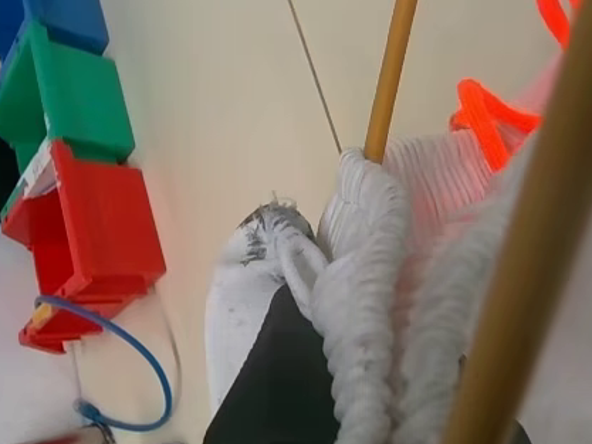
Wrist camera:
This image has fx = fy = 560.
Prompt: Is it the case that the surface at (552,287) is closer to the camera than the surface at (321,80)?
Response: yep

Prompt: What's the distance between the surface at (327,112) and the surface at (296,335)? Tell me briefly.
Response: It comes to 27.8cm.

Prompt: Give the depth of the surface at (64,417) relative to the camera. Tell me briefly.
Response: Its depth is about 53.4cm.

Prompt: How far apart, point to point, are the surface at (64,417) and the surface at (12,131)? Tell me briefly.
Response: Somewhere around 29.9cm.

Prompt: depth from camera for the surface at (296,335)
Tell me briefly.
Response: About 6.7cm from the camera.

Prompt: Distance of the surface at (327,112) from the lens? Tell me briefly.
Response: I'd say 33.4cm.

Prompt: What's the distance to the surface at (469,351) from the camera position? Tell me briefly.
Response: 6.7cm or so.

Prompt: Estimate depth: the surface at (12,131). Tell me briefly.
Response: Roughly 58.4cm.

